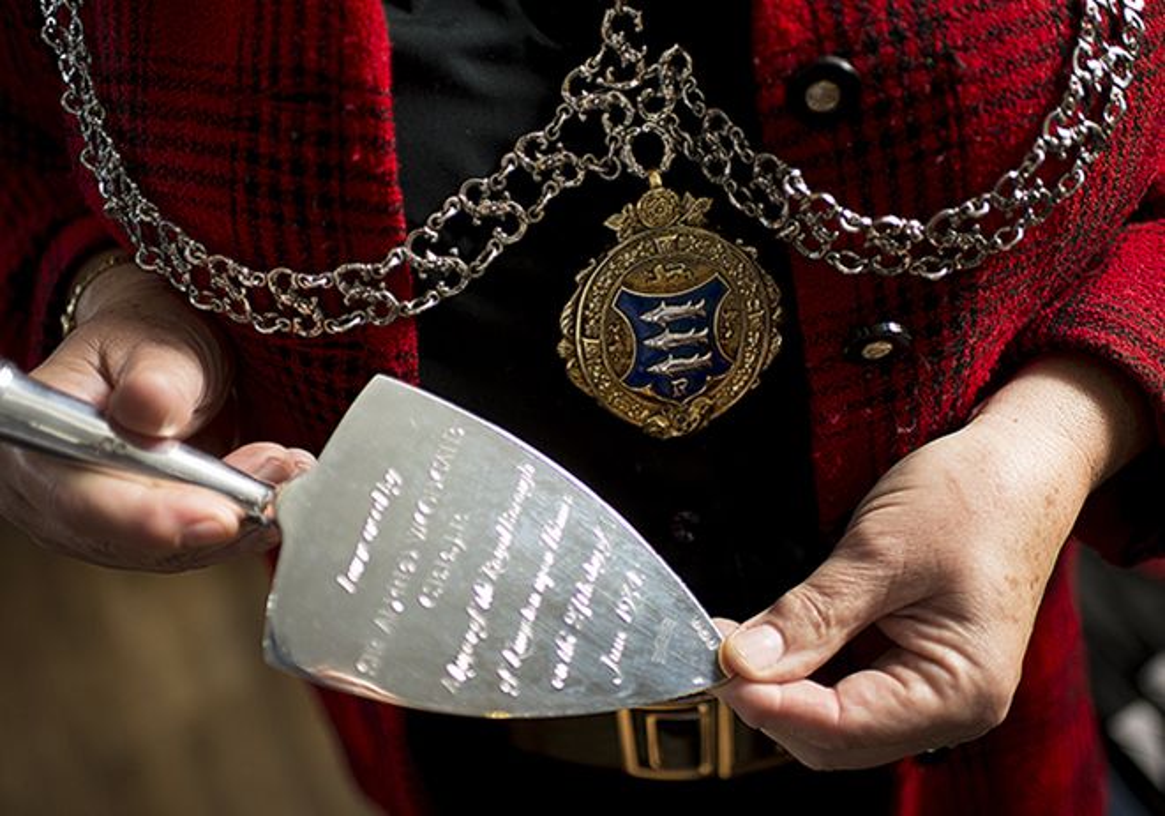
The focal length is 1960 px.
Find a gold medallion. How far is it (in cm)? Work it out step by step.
Position in the image: (671, 318)
Edges: (657, 435), (678, 195)
Apparent size = sqrt((678 - 657)^2 + (435 - 195)^2) = 241 px
Physical size: about 7.8 cm
Distance = focal length * physical size / apparent size = 1960 * 7.8 / 241 = 63.4 cm
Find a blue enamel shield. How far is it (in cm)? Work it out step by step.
Position in the image: (675, 340)
Edges: (669, 400), (678, 292)
Apparent size = sqrt((678 - 669)^2 + (400 - 292)^2) = 108 px
Physical size: about 3.5 cm
Distance = focal length * physical size / apparent size = 1960 * 3.5 / 108 = 63.5 cm
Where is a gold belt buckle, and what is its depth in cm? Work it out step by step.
Position in the image: (678, 717)
Edges: (620, 742), (733, 737)
Apparent size = sqrt((733 - 620)^2 + (742 - 737)^2) = 113 px
Physical size: about 4.1 cm
Distance = focal length * physical size / apparent size = 1960 * 4.1 / 113 = 71.1 cm
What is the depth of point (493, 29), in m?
0.623
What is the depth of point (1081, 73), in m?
0.605
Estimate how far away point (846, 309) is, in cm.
62.4
